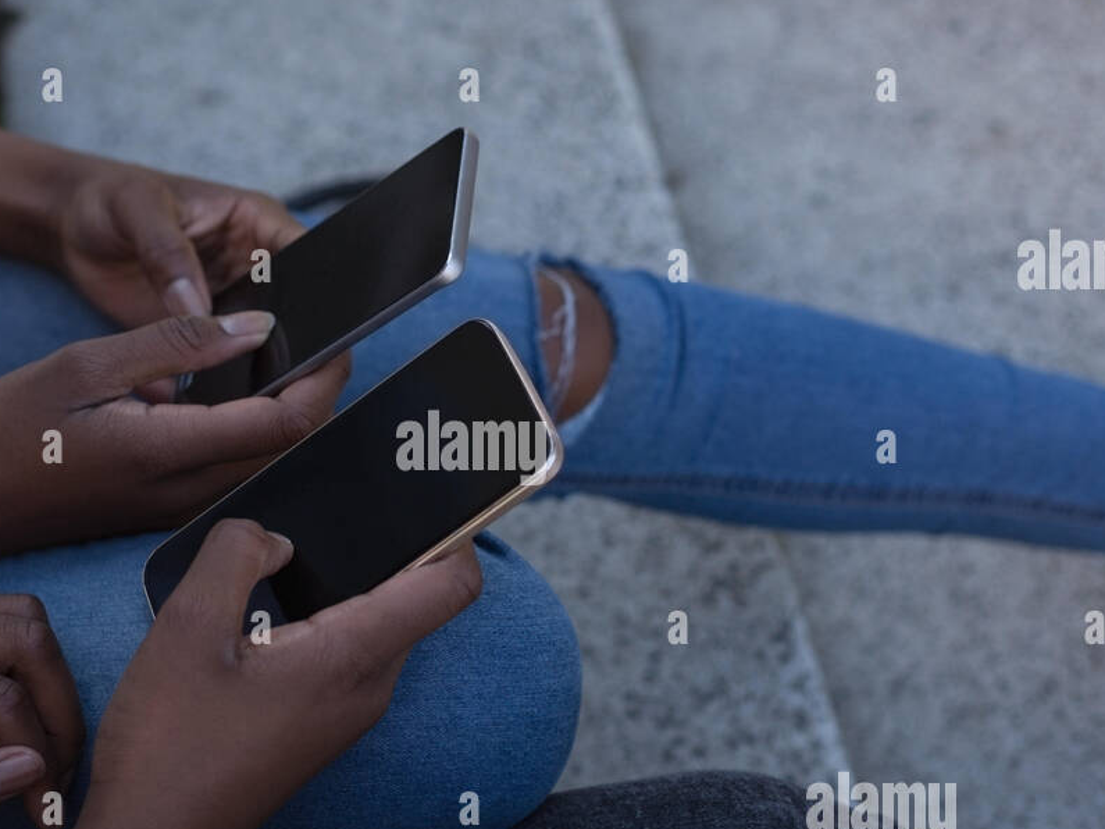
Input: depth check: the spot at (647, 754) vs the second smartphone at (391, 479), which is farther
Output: the spot at (647, 754)
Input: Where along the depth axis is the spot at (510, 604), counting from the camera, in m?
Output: 0.59 m
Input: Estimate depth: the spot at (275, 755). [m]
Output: 0.51 m
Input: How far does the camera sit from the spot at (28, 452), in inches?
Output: 22 in
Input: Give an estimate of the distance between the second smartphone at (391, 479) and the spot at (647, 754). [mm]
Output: 311 mm
